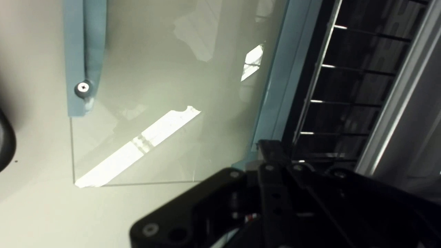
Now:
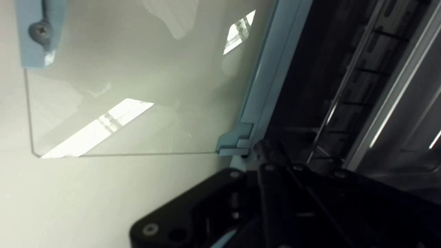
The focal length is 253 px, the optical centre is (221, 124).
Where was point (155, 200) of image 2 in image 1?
hidden
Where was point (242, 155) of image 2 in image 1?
hidden
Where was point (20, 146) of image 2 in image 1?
[65, 175]
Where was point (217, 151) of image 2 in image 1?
hidden
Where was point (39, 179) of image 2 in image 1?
[79, 203]
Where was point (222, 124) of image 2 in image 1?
[237, 151]
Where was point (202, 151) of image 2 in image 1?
hidden
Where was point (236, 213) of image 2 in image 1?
on the gripper
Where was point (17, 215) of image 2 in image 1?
[60, 235]
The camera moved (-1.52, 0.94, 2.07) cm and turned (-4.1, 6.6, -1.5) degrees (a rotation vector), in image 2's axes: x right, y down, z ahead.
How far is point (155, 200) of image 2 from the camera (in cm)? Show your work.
Same point in image 1: hidden, so can't triangulate
Depth ~ 26.0 cm
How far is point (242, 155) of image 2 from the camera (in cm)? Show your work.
Same point in image 1: hidden, so can't triangulate
Depth ~ 21.1 cm
